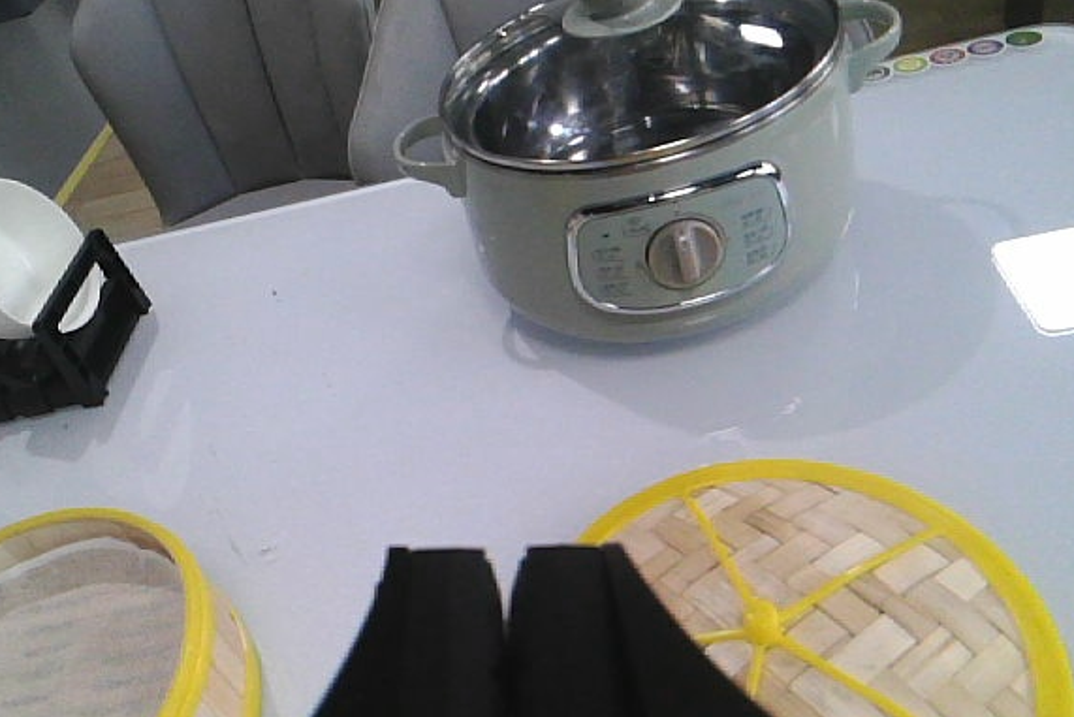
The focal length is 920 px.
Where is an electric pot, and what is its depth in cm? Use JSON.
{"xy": [646, 153], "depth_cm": 47.1}
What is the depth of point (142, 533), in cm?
48.2
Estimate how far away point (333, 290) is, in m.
0.72
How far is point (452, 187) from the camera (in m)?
0.57
